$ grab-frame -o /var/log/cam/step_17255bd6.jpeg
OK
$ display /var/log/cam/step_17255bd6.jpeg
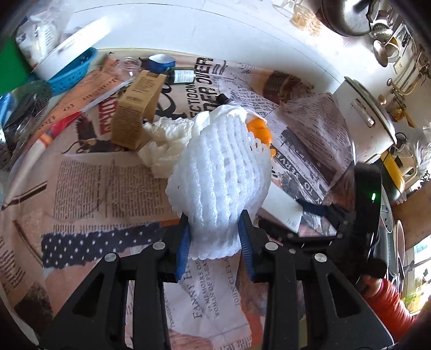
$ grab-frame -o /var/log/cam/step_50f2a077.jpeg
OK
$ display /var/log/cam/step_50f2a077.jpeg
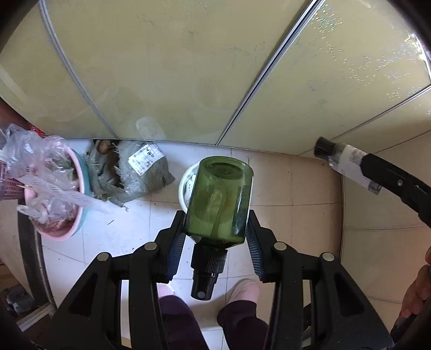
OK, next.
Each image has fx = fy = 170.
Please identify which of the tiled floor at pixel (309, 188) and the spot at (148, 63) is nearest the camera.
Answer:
the spot at (148, 63)
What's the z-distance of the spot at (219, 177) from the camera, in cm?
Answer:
Depth: 10.6 cm.
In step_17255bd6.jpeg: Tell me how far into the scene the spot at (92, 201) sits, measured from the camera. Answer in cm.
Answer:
I'd estimate 13.9 cm.
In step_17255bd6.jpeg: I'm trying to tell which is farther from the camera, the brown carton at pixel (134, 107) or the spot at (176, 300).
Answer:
It would be the brown carton at pixel (134, 107).
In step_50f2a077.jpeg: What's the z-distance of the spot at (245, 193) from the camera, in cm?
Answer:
Roughly 10.4 cm.
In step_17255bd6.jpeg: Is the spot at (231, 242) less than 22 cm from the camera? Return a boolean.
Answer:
true
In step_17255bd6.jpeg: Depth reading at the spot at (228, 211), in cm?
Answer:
About 10.6 cm.
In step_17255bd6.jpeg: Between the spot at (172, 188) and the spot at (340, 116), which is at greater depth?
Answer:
I'd go with the spot at (340, 116).
